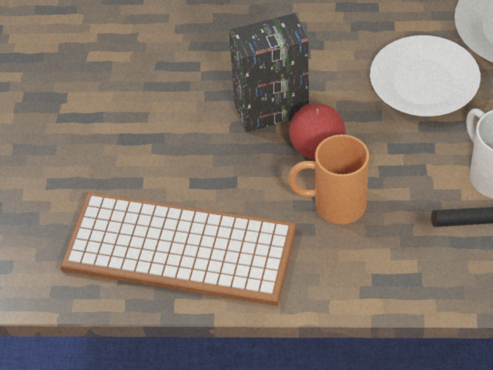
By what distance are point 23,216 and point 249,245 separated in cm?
32.7

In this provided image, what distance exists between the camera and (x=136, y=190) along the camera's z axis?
6.051 ft

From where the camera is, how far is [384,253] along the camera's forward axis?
1.76 m

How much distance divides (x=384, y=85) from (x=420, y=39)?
0.11 meters

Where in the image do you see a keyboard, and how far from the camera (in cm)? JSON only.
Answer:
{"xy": [180, 248], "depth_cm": 175.8}

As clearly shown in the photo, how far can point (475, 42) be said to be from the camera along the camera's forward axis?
197.4cm

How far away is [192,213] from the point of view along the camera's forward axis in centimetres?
179.3

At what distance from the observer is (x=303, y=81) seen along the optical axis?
1.85 m

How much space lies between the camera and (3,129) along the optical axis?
192.6cm

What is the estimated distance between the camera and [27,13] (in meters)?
2.07

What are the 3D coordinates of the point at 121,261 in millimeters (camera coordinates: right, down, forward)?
(-169, 104, 1748)

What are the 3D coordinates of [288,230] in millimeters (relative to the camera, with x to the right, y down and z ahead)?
(58, 62, 1772)

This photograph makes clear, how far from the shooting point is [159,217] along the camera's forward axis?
179.1 cm

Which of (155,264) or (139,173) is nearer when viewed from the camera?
(155,264)

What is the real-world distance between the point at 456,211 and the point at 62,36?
0.74 m

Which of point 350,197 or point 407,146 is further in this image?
point 407,146

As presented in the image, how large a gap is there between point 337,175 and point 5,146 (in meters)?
0.52

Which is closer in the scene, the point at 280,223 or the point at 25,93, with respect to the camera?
the point at 280,223
